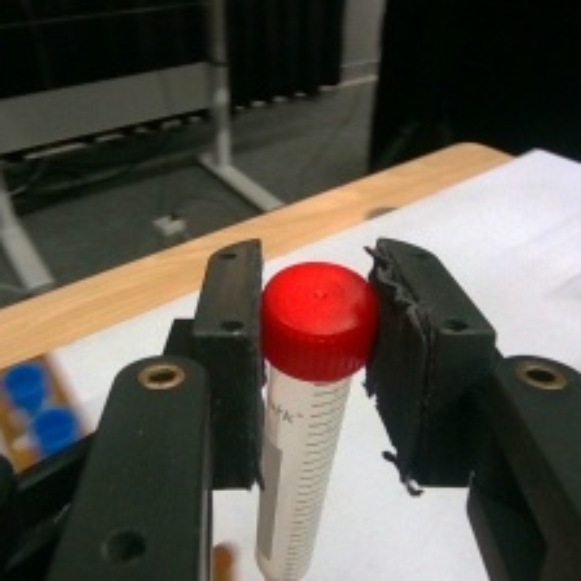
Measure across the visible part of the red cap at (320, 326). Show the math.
Real size ≈ 1.9 cm
Endpoints: (320, 263), (320, 379)
Size in pixels = 379 - 263 = 116 px
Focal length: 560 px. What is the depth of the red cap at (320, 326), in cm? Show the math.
Depth = focal length * real size / size in pixels = 560 * 1.9 / 116 = 9.2 cm
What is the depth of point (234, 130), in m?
2.342
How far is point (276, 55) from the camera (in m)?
2.455
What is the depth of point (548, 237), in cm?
53.2
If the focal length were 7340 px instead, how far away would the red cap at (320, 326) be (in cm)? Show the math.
Depth = focal length * real size / size in pixels = 7340 * 1.9 / 116 = 120.2 cm
